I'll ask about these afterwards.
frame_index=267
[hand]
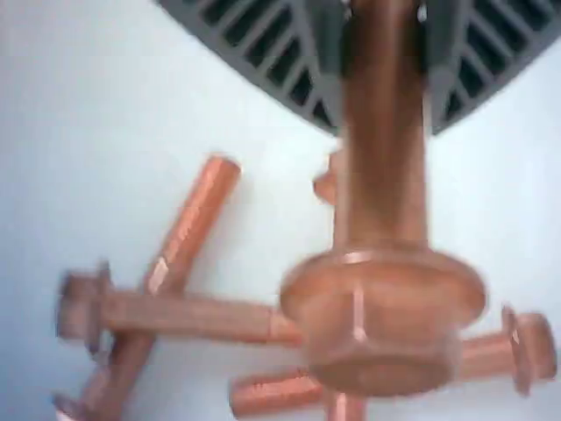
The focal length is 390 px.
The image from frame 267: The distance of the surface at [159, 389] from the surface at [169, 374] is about 13 millimetres.
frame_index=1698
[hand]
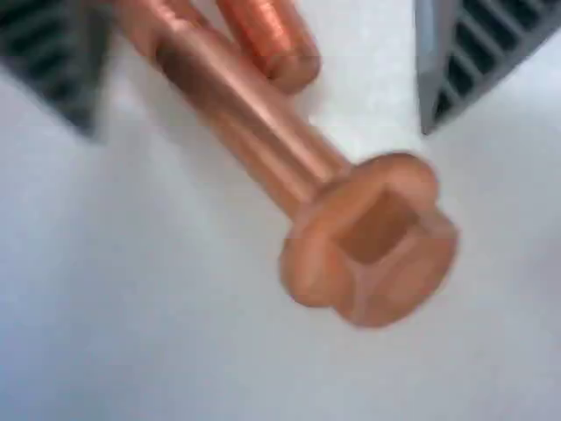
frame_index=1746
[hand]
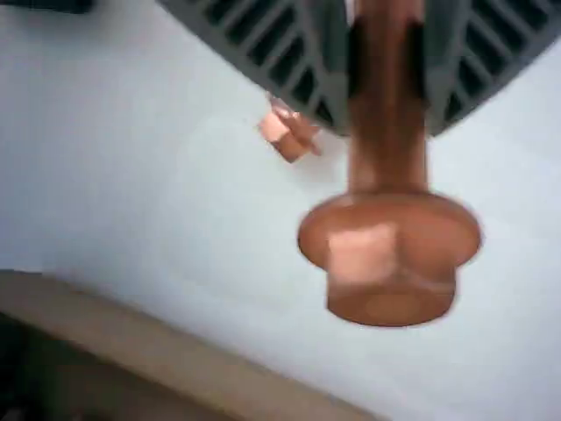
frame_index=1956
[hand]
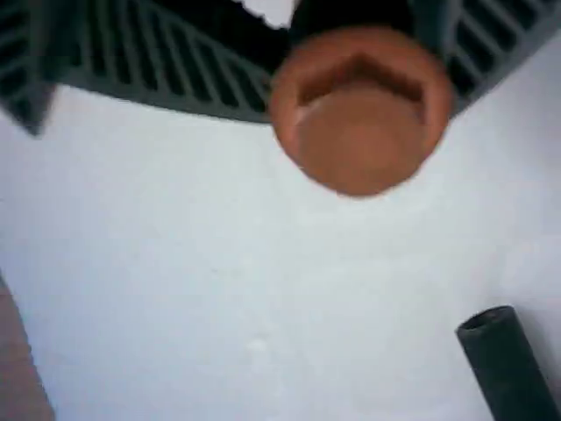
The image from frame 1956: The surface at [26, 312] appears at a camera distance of 195 millimetres.
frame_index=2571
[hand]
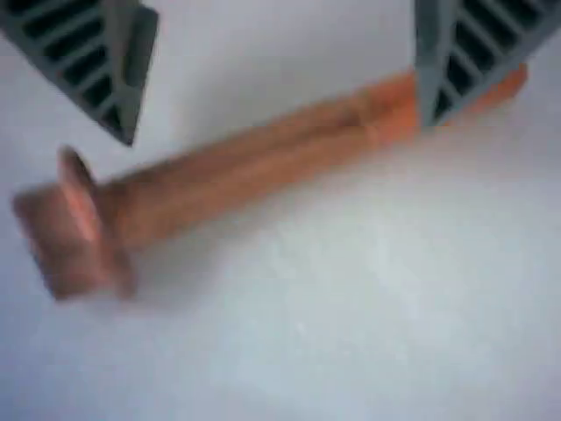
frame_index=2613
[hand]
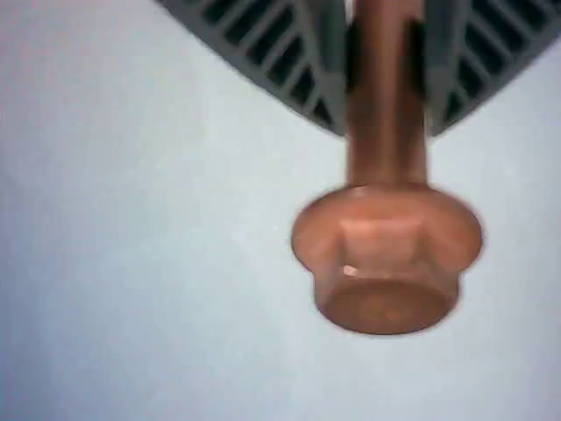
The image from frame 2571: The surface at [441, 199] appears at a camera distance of 136 millimetres.
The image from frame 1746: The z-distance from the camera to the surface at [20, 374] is 226 millimetres.
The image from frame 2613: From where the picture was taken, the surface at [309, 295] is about 231 millimetres away.
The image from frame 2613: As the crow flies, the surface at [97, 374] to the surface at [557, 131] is 298 millimetres.
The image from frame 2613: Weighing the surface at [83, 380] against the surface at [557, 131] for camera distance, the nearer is the surface at [557, 131].
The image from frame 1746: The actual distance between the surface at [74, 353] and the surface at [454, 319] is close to 241 millimetres.
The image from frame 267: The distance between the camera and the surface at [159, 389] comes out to 247 millimetres.
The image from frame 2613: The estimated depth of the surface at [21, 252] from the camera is 233 millimetres.
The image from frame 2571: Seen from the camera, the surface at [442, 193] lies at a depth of 135 millimetres.
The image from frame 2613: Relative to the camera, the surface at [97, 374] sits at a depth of 253 millimetres.
